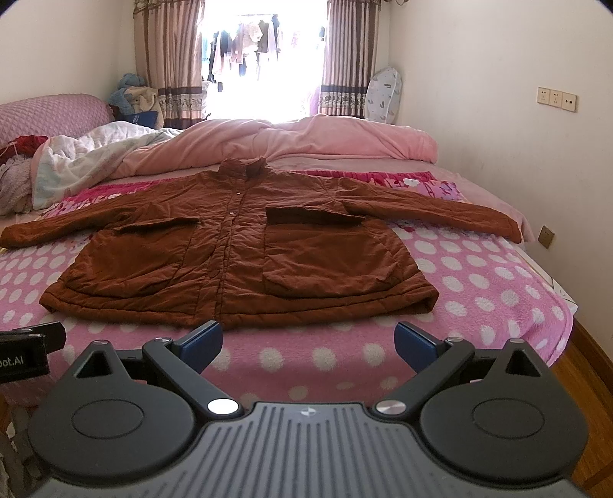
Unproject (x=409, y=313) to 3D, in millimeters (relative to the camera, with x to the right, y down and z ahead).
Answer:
(131, 72, 344)

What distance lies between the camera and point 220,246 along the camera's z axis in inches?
16.82

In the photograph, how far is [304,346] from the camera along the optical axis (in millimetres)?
299

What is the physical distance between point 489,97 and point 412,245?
1476 millimetres

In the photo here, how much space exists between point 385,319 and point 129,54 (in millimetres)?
3326

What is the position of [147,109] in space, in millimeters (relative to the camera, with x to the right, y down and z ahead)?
(-1472, -1365, 2087)

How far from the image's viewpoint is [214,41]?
2465mm

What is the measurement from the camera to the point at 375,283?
0.36 m

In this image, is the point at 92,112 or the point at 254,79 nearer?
the point at 92,112

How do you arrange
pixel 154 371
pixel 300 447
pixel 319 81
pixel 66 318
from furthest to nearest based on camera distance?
pixel 319 81 → pixel 66 318 → pixel 154 371 → pixel 300 447

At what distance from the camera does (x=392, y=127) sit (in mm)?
1121

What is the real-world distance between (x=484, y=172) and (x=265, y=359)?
5.572ft

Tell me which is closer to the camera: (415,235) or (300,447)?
(300,447)

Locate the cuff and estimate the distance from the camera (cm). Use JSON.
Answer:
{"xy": [512, 230], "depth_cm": 53.8}

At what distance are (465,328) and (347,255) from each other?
204 mm

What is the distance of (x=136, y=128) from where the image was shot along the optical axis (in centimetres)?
166.9

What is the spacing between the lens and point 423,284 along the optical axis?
0.36 metres

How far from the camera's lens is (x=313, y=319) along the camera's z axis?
1.058 feet
